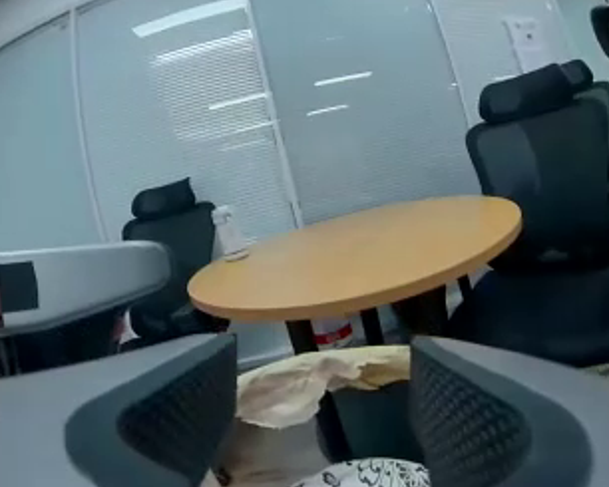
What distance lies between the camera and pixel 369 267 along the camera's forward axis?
1.876 feet

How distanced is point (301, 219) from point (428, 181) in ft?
2.367

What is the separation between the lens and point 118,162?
145.0cm

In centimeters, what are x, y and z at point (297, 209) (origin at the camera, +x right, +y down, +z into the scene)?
(-3.6, -17.1, 151.7)

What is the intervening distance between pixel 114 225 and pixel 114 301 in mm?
1702

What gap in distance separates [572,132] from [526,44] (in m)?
1.237

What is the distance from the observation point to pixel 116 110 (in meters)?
1.398

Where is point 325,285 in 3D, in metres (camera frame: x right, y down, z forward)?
(0.037, 0.076, 0.544)

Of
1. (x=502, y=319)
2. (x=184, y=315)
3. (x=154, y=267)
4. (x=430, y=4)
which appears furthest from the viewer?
(x=430, y=4)

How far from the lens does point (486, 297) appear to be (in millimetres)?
857

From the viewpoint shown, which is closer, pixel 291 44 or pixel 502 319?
pixel 502 319

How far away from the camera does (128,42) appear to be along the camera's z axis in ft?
4.356

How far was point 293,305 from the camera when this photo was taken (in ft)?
1.594

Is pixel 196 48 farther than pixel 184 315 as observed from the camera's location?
Yes

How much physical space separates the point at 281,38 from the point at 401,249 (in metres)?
1.358

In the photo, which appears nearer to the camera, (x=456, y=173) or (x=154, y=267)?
(x=154, y=267)

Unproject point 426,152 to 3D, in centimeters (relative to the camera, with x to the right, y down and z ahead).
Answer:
(66.5, -48.6, 148.8)

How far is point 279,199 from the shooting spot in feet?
4.955

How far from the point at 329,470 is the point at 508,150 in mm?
1092

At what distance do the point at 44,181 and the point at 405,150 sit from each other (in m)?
2.091

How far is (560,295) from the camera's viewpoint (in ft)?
2.323

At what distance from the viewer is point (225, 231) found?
37.63 inches

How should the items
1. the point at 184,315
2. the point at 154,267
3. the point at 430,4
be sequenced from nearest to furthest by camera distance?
the point at 154,267 < the point at 184,315 < the point at 430,4
